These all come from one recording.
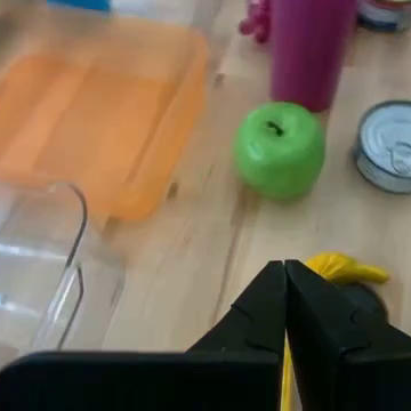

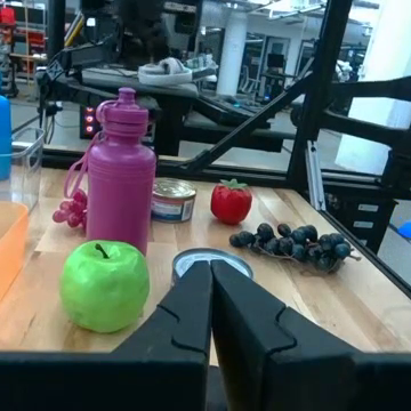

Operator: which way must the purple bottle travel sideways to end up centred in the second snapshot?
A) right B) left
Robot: A
